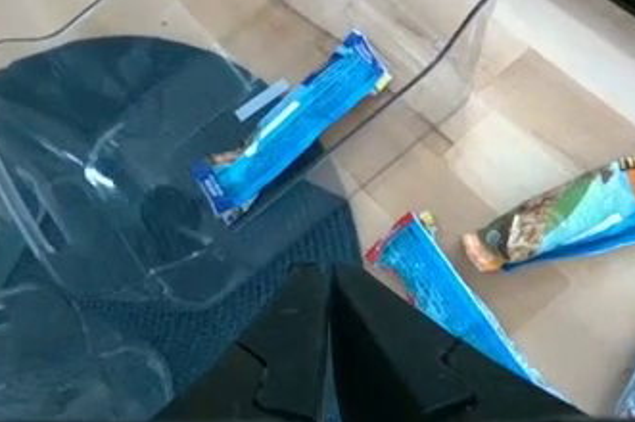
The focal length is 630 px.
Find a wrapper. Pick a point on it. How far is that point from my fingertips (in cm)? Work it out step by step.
Where the fingertips would meet: pixel (339, 297), depth ≈ 10.9 cm
Wrapper: pixel (634, 198), depth ≈ 30.7 cm
Ahead = object depth - fingertip depth = 30.7 - 10.9 = 19.8 cm
Right of the fingertips ≈ 16.5 cm
Down from the fingertips ≈ -1.5 cm
Total distance = sqrt(ahead^2 + right^2 + down^2) = sqrt(19.8^2 + 16.5^2 + (-1.5)^2) = 25.8 cm
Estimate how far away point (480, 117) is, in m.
0.361
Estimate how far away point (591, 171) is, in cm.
31.6
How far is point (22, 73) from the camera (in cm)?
46.2
